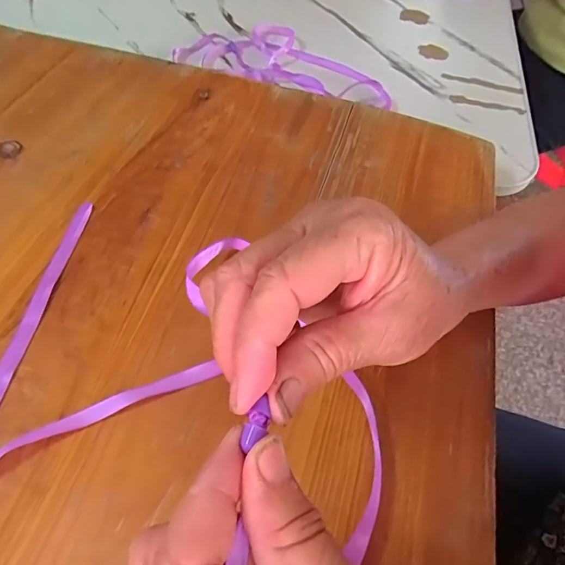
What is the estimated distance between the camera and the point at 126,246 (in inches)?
12.09

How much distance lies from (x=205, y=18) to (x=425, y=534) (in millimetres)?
642

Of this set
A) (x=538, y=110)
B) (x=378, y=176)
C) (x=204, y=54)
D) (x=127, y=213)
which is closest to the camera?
(x=127, y=213)

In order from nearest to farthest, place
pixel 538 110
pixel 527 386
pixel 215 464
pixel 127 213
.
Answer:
pixel 215 464 < pixel 127 213 < pixel 538 110 < pixel 527 386

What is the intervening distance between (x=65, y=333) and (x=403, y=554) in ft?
0.738

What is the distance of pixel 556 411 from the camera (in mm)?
1056

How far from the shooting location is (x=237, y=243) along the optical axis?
300mm

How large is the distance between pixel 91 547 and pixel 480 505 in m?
0.199

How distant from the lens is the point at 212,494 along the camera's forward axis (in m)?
0.123

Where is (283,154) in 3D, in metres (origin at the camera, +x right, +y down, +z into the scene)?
(0.001, -0.110, 0.373)

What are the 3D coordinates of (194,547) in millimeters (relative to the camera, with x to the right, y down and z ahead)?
(-23, 69, 113)

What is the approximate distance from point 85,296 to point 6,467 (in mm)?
106

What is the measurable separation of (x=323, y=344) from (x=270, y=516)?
0.190 ft

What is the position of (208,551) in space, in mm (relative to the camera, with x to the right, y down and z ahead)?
(-20, 71, 115)

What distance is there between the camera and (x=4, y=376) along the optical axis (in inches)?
9.81

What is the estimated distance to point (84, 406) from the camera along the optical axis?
0.241 meters

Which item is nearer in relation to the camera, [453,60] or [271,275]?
[271,275]

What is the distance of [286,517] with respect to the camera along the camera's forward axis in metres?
0.125

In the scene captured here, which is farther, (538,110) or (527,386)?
(527,386)

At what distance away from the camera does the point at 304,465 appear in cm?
23.3

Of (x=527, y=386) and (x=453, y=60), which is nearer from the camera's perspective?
(x=453, y=60)

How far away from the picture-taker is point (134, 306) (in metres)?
0.279

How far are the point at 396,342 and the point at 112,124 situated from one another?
1.109 ft
